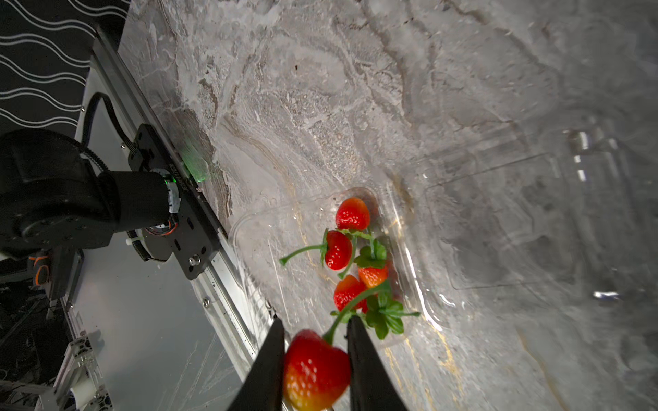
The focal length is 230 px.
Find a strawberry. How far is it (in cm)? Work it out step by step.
Position in the image: (315, 370)
Opposite edges: (284, 356), (342, 395)
Size in the image = sqrt((342 - 284)**2 + (395 - 356)**2) = 70 px
Actual size ~ 2.2 cm
Depth = focal length * actual size / size in the image = 230 * 2.2 / 70 = 7.2 cm
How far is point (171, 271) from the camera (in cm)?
30.8
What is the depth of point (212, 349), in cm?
27.7
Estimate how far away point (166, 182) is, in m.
0.27
